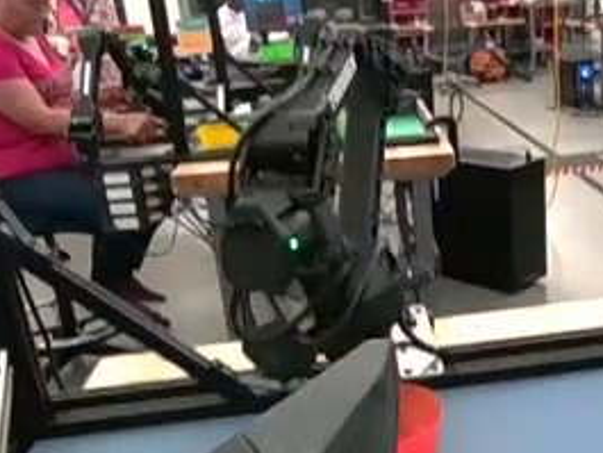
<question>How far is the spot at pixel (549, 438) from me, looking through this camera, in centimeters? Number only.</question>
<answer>69.4</answer>
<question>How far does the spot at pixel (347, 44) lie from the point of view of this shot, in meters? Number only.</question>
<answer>0.761</answer>
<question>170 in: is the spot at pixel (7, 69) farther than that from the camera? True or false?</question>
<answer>false</answer>
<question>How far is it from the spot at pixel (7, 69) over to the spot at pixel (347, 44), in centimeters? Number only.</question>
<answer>185.7</answer>
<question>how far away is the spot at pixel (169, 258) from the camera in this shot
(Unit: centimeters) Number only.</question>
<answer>361.3</answer>
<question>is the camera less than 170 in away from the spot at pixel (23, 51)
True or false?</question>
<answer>true</answer>
